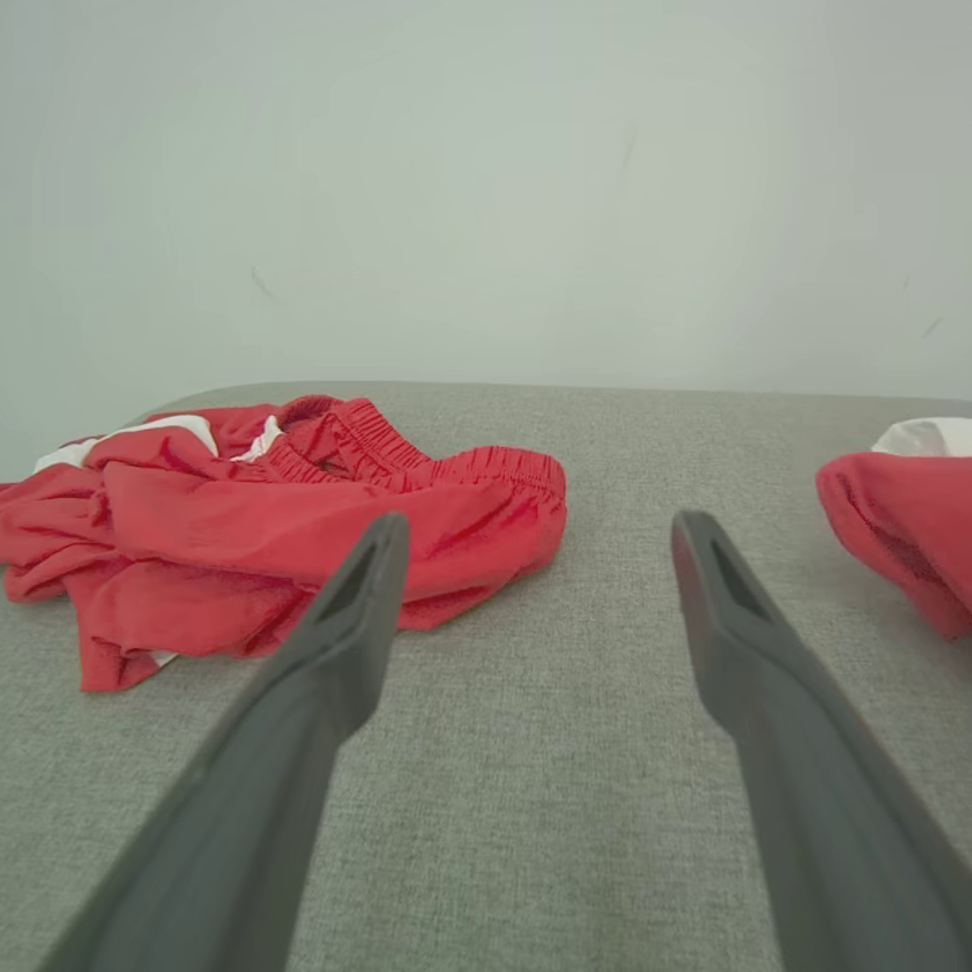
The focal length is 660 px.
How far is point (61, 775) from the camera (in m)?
0.202
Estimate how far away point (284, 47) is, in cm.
49.3
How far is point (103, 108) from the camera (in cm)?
52.5
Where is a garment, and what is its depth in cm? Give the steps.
Pixel: (186, 521)
Edge pixels: (5, 579), (561, 468)
Size in pixels = √((561 - 5)² + (579 - 468)²) = 567 px
True size ≈ 23.2 cm
Distance from the camera = focal length · true size / size in pixels = 660 · 23.2 / 567 = 27.0 cm
